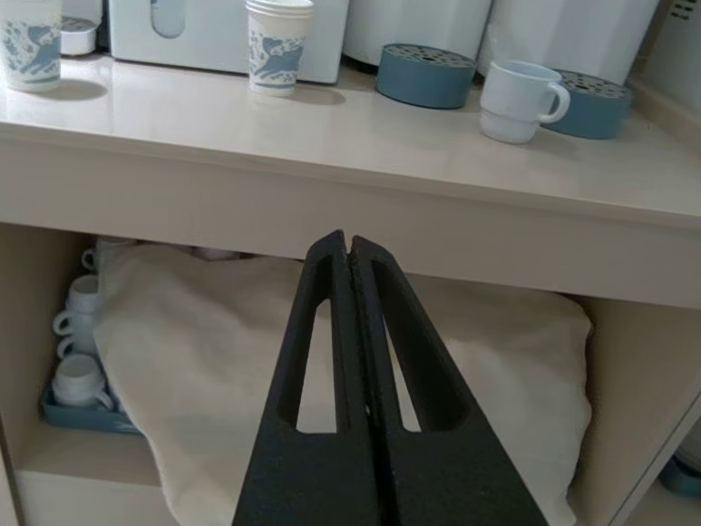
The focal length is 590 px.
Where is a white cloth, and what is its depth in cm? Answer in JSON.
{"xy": [193, 314], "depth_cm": 82.2}
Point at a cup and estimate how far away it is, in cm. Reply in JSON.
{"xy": [520, 87], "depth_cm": 60.7}
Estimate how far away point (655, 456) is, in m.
0.730
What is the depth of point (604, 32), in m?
0.741
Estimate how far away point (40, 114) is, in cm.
54.0
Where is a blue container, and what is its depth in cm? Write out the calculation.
Position in the image: (64, 415)
Edge pixels: (41, 401), (123, 433)
Apparent size = √((123 - 41)² + (433 - 401)²) = 88 px
Actual size ≈ 12.5 cm
Distance from the camera = focal length × actual size / apparent size = 590 × 12.5 / 88 = 83.8 cm
